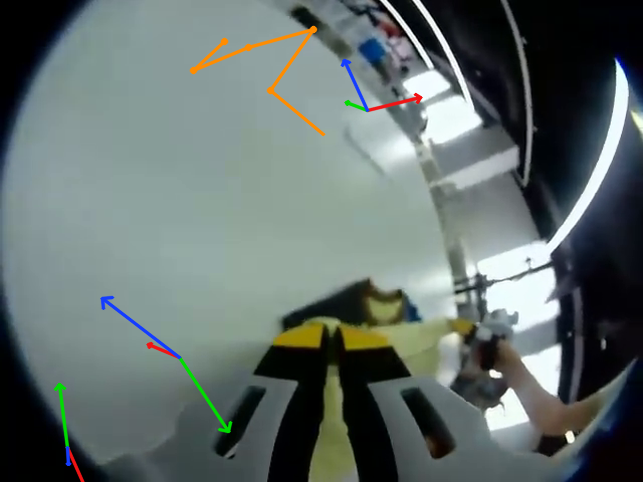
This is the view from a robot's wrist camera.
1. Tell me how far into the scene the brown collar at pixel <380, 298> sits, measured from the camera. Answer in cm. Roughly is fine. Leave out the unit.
27
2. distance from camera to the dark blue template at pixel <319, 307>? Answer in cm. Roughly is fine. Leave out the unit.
18
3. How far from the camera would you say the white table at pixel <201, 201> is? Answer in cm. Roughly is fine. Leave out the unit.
13
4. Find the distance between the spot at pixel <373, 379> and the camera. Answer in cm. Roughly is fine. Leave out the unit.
7
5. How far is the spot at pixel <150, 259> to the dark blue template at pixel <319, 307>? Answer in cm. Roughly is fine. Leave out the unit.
14
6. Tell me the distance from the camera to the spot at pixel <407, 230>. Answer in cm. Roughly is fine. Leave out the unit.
48
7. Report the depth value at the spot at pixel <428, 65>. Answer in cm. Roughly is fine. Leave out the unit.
555
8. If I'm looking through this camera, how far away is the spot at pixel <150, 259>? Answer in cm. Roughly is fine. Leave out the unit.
9
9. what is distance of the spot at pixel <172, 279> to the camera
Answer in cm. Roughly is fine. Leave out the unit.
10
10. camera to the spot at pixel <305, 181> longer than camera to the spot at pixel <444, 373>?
no
